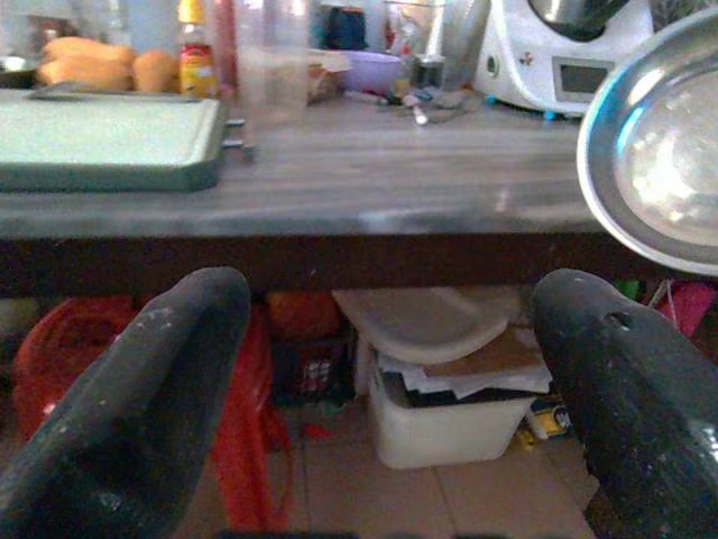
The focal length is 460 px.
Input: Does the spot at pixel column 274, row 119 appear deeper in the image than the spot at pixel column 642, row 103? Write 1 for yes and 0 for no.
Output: 1
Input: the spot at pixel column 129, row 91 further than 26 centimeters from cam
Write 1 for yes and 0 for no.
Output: 1
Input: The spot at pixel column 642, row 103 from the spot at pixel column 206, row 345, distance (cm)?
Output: 31.7
